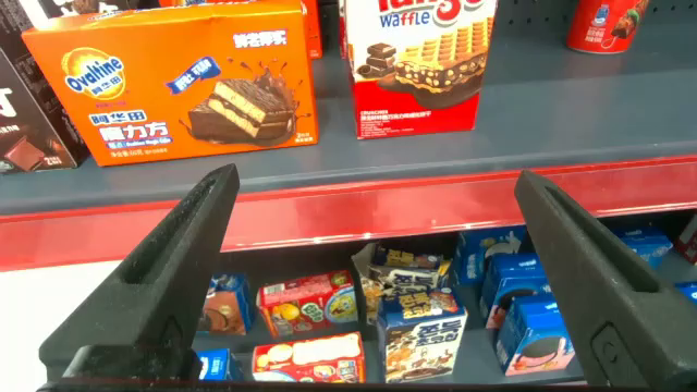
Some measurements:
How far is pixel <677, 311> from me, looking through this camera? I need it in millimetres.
75 mm
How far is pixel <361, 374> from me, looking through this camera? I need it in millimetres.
485 mm
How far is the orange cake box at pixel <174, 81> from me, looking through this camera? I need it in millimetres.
245 mm
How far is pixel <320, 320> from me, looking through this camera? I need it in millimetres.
574 mm
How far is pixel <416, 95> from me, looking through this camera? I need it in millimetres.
270 mm
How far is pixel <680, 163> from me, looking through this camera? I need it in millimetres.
257 mm
